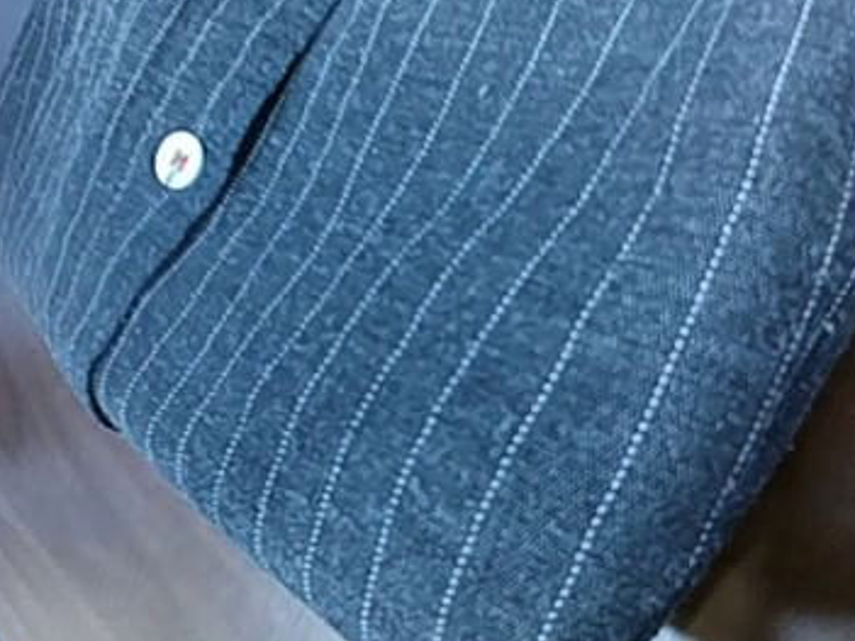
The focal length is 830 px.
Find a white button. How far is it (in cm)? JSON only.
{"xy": [176, 157], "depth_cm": 17.6}
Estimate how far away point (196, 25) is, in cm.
18.3
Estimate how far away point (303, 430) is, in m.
0.134
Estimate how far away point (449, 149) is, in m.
0.140
